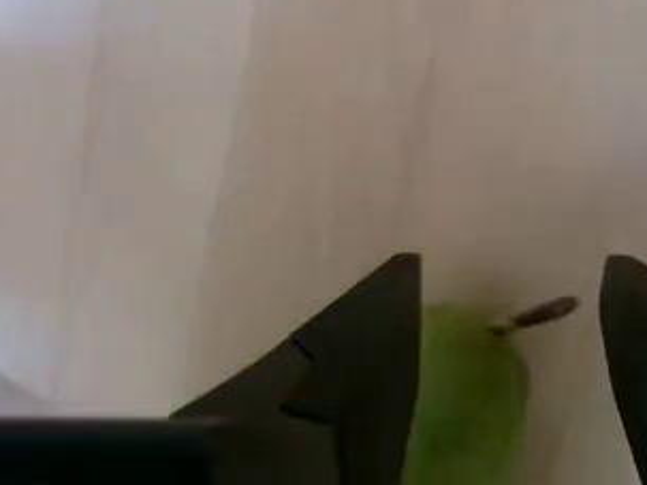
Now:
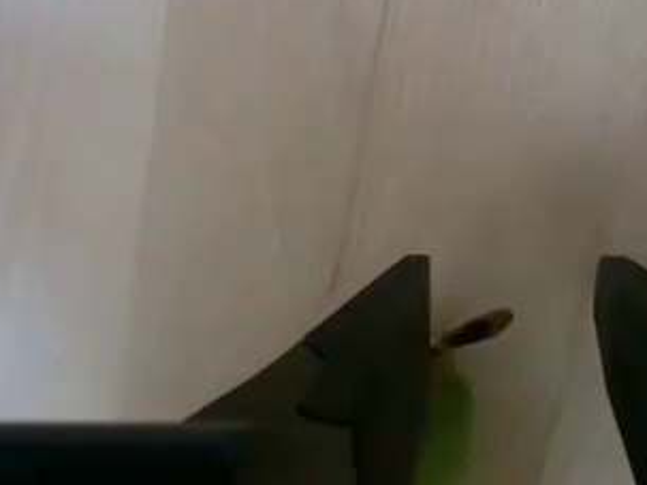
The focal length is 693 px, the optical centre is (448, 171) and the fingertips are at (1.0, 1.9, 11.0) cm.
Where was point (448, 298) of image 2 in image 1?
[490, 287]
